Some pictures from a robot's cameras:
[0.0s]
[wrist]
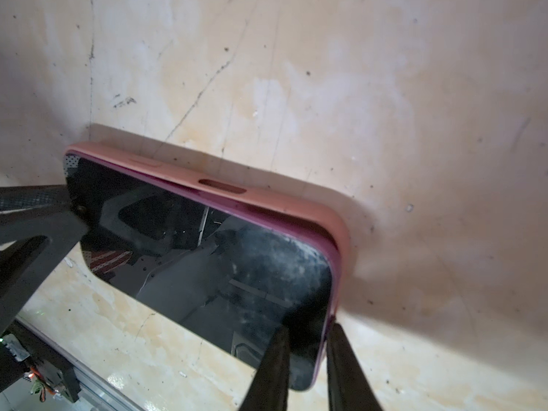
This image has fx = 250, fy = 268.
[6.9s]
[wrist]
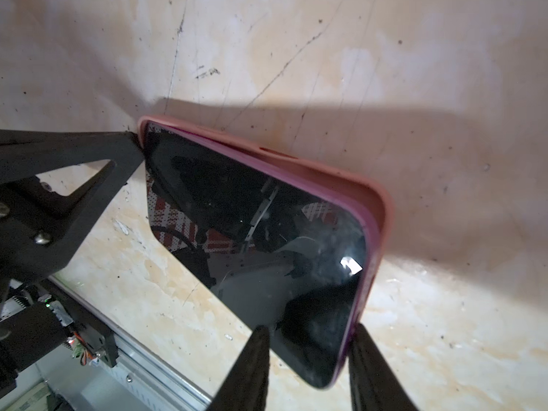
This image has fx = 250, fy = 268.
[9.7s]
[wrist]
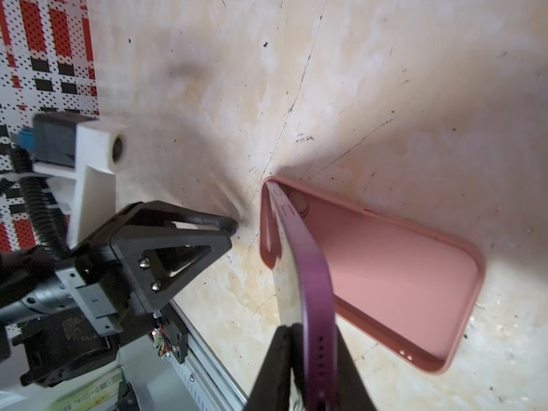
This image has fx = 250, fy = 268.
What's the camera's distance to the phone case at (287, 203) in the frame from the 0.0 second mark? Approx. 91 mm
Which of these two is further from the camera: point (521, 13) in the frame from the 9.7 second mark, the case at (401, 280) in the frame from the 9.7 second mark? The case at (401, 280) in the frame from the 9.7 second mark
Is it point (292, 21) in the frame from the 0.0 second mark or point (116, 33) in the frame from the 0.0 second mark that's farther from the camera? Point (116, 33) in the frame from the 0.0 second mark
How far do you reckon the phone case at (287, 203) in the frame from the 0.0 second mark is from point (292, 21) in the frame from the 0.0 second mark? Approx. 53 mm
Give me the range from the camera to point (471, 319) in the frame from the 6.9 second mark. Approx. 98 mm
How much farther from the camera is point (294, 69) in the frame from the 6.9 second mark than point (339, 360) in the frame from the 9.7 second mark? 33 mm
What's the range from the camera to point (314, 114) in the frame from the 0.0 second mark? Approx. 79 mm
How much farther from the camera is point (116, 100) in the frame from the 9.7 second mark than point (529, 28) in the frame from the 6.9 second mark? 379 mm
